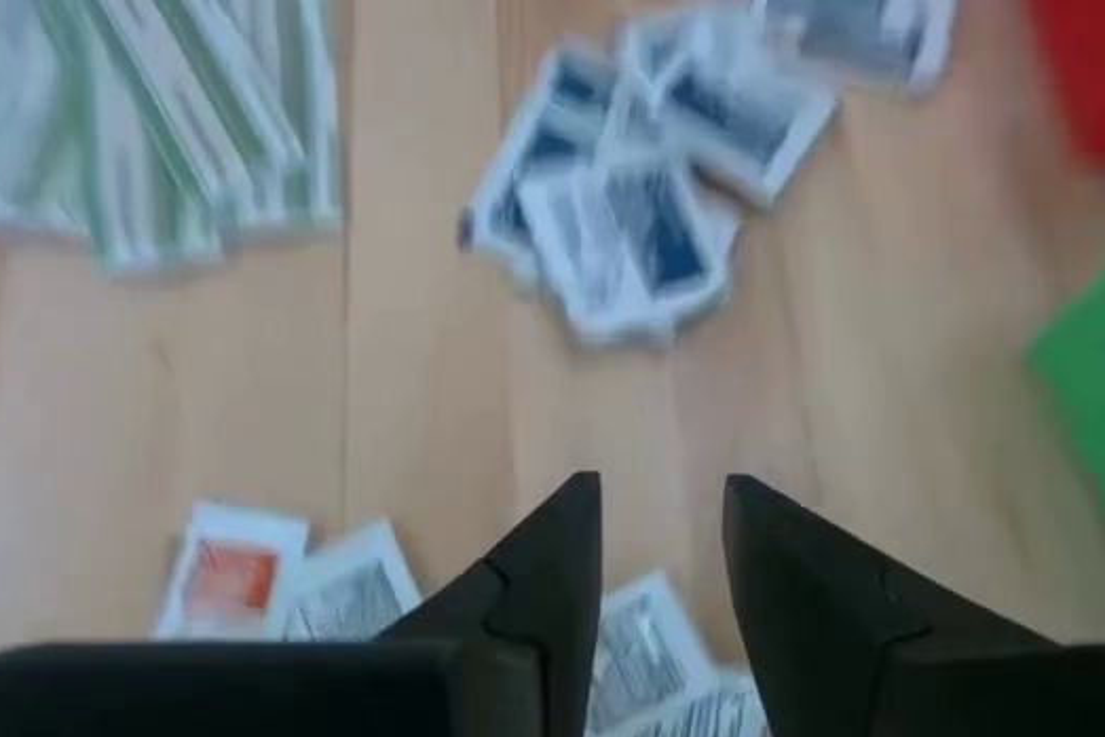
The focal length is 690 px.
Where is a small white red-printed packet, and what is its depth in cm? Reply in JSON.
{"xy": [244, 550], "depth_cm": 16.6}
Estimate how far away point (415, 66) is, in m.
0.207
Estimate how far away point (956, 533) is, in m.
0.176
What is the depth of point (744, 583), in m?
0.093
